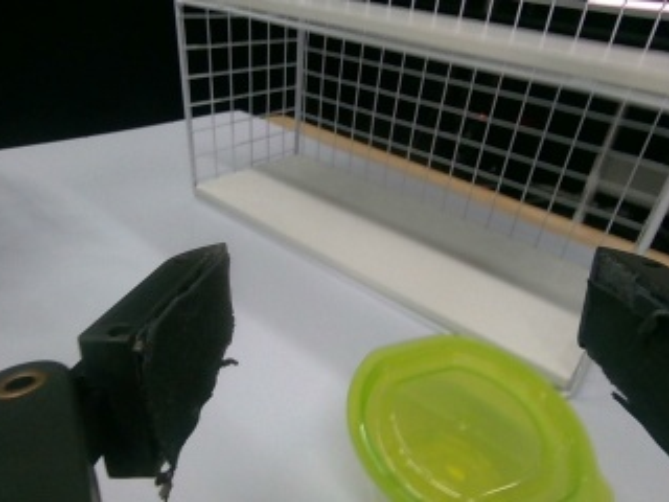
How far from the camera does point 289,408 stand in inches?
10.63

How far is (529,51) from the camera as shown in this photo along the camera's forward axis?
9.22 inches

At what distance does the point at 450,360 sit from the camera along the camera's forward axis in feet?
0.748

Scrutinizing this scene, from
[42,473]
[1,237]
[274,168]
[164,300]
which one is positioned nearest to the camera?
[42,473]

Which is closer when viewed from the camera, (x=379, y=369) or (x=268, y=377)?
(x=379, y=369)

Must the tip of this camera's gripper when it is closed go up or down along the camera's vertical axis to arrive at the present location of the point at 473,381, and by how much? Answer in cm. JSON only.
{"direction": "down", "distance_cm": 5.7}

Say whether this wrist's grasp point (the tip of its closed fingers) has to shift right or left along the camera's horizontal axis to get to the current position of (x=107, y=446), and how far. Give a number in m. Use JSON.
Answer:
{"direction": "left", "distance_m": 0.050}

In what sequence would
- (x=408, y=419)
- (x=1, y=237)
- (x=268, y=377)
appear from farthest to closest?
1. (x=1, y=237)
2. (x=268, y=377)
3. (x=408, y=419)

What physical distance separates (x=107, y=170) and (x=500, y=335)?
45.8 centimetres

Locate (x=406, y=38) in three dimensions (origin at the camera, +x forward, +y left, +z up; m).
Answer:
(0.275, -0.044, 0.130)

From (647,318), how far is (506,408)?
0.484 ft

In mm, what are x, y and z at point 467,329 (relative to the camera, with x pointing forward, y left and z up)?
(322, -96, -56)

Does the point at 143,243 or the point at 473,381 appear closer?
the point at 473,381

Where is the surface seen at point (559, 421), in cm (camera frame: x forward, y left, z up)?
(19.7, -10.1, -7.7)

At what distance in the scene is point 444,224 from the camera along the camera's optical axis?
45.7 cm

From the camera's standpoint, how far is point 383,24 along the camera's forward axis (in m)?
0.279

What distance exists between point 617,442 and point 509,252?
194mm

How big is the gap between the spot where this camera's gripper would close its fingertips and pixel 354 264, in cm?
27.1

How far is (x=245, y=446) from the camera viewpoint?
0.247 m

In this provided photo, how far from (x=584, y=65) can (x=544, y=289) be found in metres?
0.202

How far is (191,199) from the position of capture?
48.6cm

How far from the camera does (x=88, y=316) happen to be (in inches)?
12.71

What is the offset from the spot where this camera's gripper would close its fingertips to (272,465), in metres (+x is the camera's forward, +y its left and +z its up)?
(0.127, 0.047, -0.105)

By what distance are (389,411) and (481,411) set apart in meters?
0.043

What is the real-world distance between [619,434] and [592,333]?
23.6cm

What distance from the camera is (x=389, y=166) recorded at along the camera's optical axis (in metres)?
0.605

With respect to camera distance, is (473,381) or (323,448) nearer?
(473,381)
